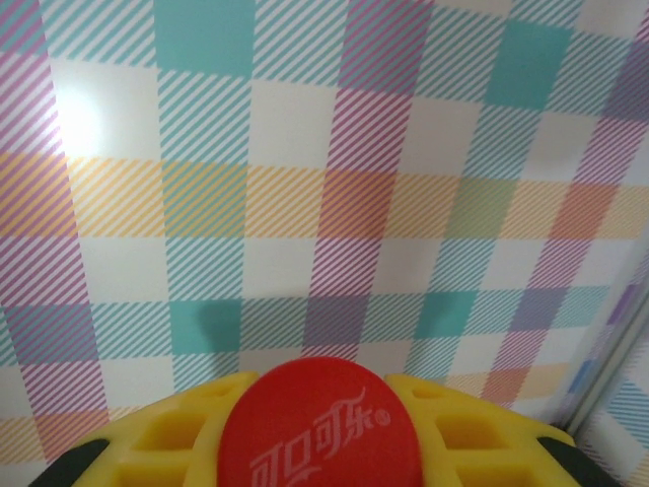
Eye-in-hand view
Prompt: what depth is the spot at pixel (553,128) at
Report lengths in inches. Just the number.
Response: 19.5

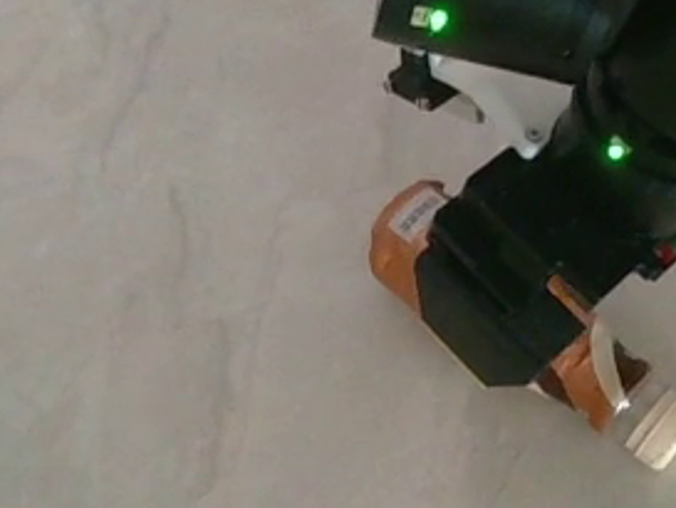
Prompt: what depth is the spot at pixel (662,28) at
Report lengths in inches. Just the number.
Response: 9.7

